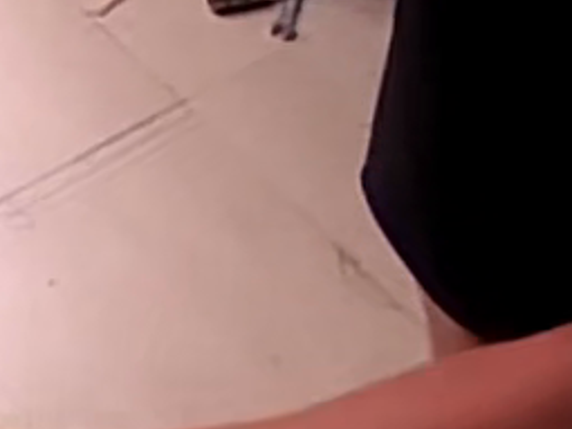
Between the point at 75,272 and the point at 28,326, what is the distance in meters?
0.055

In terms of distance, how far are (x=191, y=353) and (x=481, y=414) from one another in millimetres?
553

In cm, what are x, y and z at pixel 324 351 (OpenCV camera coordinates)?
(2.7, 9.9, 98.2)

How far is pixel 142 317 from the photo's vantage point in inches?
38.18

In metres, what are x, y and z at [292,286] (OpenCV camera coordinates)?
(0.004, 0.053, 1.000)

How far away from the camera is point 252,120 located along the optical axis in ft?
3.606

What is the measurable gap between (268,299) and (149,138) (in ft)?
0.582

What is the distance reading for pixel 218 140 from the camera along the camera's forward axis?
1078 millimetres

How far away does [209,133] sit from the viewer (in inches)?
42.58

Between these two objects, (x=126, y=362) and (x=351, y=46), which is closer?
(x=126, y=362)

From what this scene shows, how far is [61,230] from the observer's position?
3.266ft

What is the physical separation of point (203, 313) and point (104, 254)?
0.282 feet

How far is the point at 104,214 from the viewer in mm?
1013

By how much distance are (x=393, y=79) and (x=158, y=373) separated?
1.500ft

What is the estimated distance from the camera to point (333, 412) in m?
0.454

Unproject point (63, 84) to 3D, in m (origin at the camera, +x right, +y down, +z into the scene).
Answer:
(-0.188, -0.110, 1.103)

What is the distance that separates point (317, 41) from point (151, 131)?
18.9cm

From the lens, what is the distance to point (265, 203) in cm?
104.1

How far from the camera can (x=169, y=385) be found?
0.952 meters
